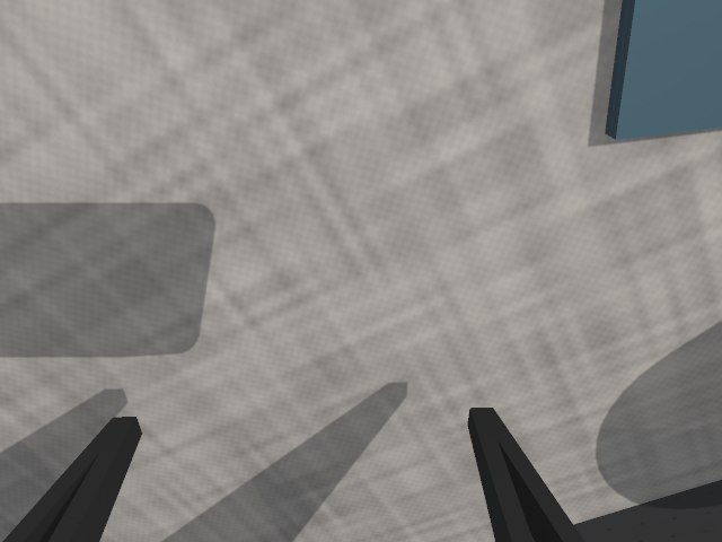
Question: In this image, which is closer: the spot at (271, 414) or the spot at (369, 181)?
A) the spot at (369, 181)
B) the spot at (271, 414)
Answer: A)

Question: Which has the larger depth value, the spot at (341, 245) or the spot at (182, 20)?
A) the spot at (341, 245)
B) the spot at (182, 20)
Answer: A)

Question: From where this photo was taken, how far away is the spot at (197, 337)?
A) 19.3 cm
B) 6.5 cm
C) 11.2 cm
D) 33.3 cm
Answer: C)

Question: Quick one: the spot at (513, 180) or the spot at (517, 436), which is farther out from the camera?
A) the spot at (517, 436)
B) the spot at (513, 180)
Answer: A)

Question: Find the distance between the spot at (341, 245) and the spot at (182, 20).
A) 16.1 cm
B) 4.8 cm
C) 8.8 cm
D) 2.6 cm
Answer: B)

